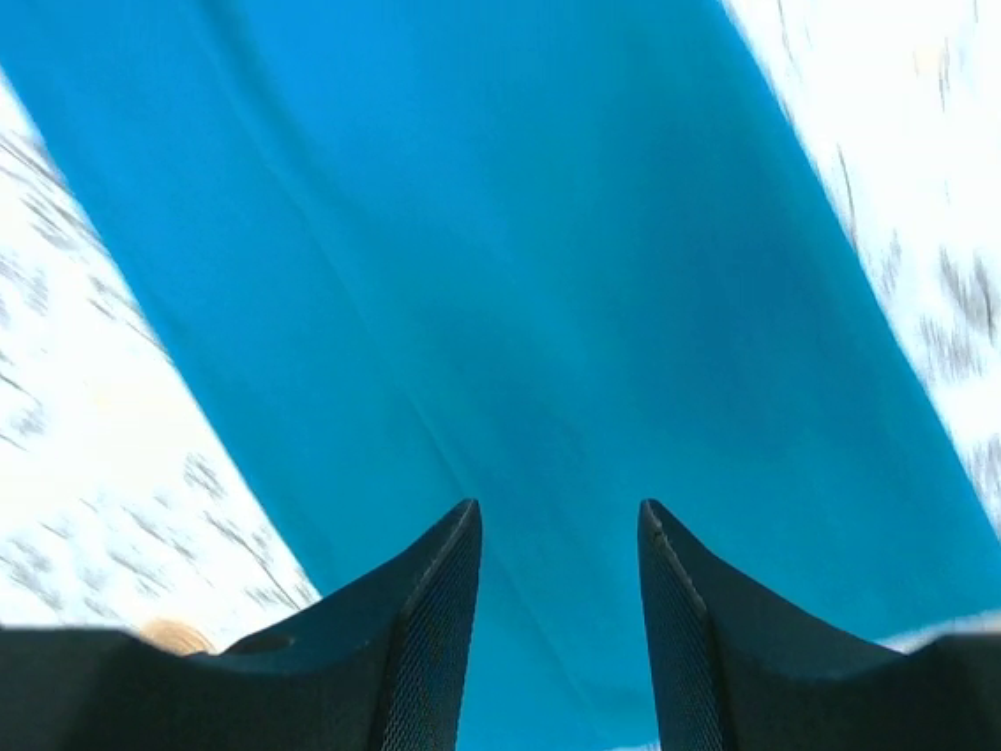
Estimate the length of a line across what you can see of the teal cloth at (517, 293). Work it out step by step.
Real size ≈ 19.6 cm
Opposite edges: (229, 447), (798, 144)
Size in pixels = √((798 - 229)² + (447 - 144)²) = 645 px
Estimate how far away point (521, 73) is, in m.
0.176
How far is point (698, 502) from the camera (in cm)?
21.0
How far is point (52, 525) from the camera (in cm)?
25.6
